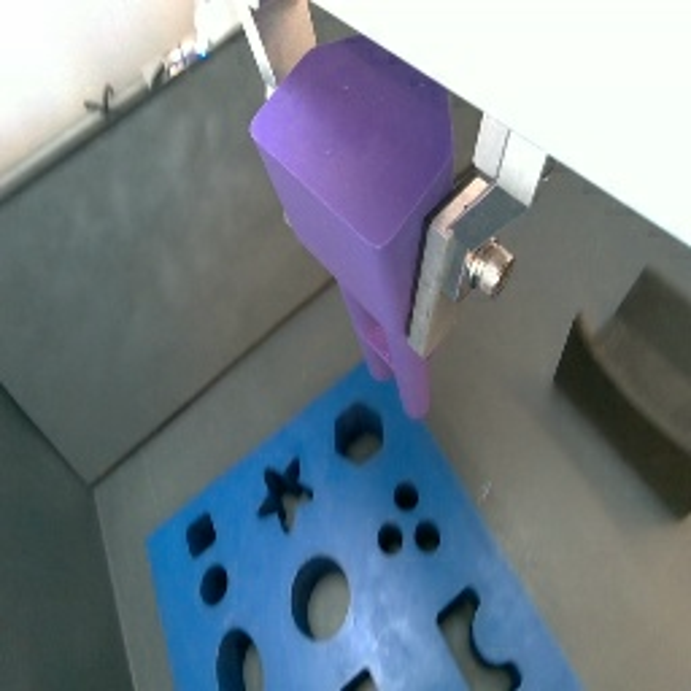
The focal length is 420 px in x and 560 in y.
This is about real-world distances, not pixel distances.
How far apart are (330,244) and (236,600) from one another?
25.1 cm

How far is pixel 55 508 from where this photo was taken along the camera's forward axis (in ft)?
1.250

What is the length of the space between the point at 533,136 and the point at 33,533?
0.425 metres

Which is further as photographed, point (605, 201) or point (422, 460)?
point (605, 201)

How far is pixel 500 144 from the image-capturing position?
102 millimetres

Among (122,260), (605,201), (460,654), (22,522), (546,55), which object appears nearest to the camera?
(546,55)

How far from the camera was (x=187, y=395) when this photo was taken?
445 mm

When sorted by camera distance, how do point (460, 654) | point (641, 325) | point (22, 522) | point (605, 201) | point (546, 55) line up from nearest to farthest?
1. point (546, 55)
2. point (460, 654)
3. point (22, 522)
4. point (641, 325)
5. point (605, 201)

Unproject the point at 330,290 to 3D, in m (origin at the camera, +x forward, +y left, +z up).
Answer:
(0.476, 0.007, 0.049)

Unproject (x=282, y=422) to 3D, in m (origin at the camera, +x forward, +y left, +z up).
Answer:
(0.421, 0.055, -0.055)

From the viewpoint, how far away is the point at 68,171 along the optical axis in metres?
0.392

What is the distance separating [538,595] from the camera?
31.7 cm

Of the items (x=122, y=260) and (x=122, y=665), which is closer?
(x=122, y=665)

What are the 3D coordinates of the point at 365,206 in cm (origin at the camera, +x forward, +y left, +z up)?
(11.3, -0.8, 2.8)

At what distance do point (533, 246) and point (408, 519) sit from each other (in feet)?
0.887

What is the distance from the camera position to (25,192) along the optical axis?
38.5 centimetres

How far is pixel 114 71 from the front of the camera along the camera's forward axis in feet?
2.629

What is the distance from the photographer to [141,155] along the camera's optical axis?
40.7 centimetres

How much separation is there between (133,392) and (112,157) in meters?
0.173

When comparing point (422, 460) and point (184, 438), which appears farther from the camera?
point (184, 438)

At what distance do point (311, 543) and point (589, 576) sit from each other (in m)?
0.210

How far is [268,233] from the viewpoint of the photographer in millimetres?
448

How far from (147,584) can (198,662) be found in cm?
11.1
